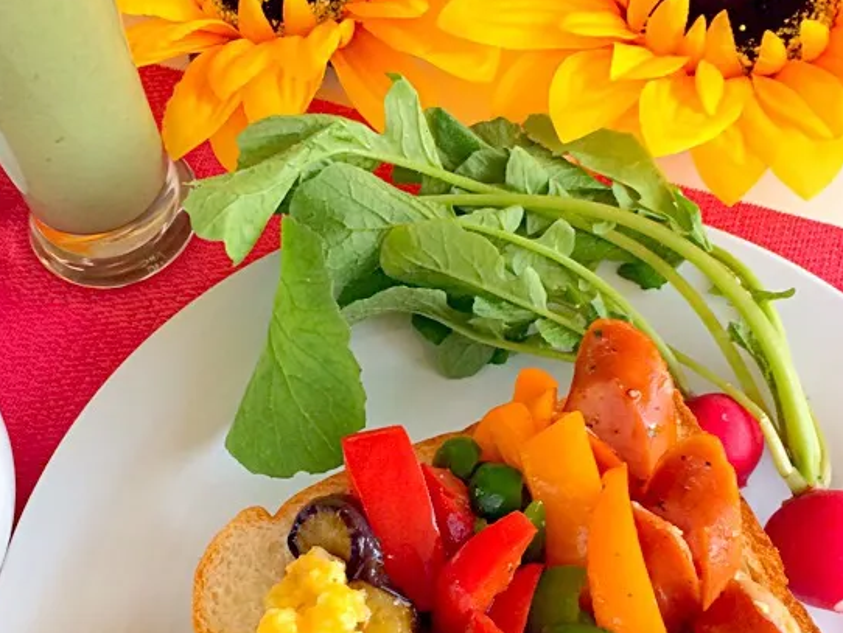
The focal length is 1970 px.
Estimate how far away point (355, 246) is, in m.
0.42
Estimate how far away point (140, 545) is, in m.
0.43
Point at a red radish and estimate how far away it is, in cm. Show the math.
Position in the image: (731, 431)
Edges: (706, 395), (755, 467)
Size in the image = √((755 - 706)² + (467 - 395)²) = 87 px
Real size ≈ 1.8 cm
Depth = focal length × real size / size in the image = 1970 × 1.8 / 87 = 40.8 cm
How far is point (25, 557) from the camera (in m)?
0.42
